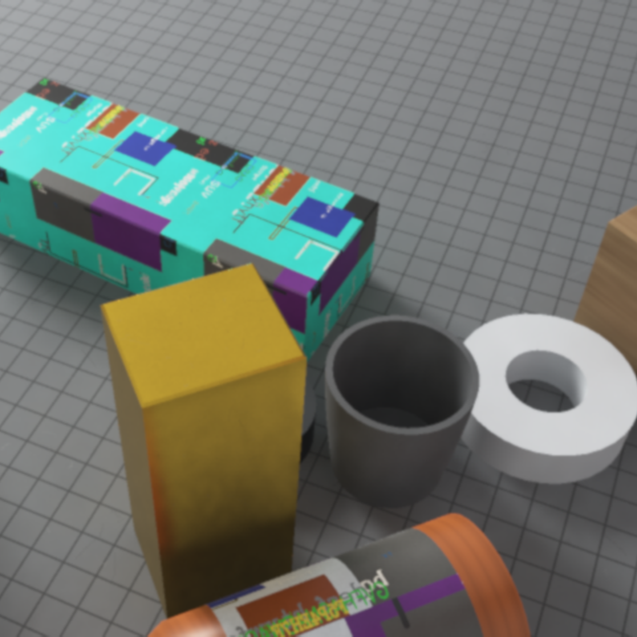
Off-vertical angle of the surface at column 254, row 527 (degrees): 0
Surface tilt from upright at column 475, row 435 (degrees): 0
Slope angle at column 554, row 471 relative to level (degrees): 90
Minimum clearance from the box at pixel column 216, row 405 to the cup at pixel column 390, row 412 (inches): 1.1
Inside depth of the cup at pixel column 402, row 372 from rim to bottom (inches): 1.9
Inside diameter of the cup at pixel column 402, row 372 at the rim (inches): 1.9
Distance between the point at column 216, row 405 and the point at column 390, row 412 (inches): 5.9
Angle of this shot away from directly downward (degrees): 42
